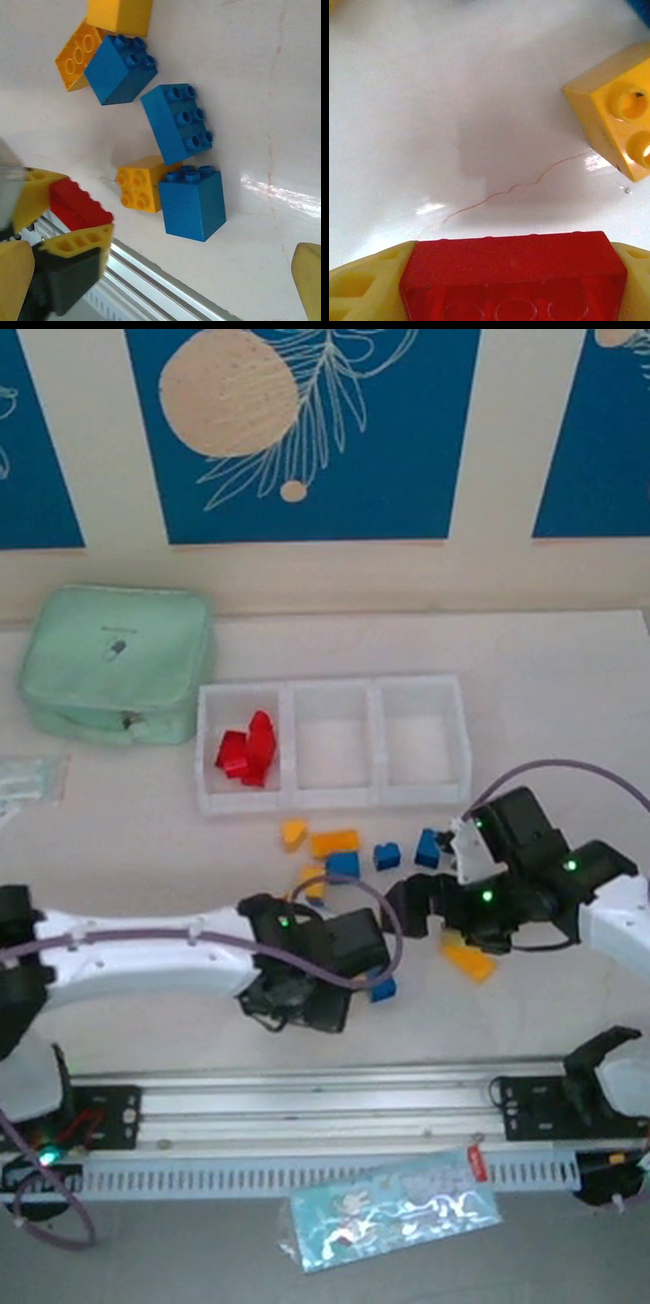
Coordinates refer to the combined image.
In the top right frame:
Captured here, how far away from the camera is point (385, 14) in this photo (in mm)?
101

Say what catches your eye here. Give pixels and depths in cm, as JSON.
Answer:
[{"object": "yellow brick", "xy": [647, 104], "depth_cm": 6.6}, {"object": "red brick", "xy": [513, 257], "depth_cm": 7.8}]

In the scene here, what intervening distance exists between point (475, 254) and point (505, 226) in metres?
0.05

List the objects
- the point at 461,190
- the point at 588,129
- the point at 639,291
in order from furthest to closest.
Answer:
the point at 461,190, the point at 588,129, the point at 639,291

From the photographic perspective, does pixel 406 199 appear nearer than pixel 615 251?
No

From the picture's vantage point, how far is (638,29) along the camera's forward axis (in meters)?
0.10

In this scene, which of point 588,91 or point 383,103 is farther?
point 383,103

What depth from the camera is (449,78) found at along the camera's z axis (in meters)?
0.11

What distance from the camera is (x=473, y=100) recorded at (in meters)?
0.11

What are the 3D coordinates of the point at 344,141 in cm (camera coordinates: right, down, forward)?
(-6.2, -0.8, 11.7)

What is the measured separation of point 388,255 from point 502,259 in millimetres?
36

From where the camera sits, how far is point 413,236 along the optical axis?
130mm

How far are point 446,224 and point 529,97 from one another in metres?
0.07

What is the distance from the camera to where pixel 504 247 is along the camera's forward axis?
83 millimetres

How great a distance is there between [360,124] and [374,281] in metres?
0.07

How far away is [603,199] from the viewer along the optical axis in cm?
12.0

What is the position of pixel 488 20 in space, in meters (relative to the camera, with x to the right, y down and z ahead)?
(0.000, -0.053, 0.099)

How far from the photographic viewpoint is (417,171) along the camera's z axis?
0.12 meters
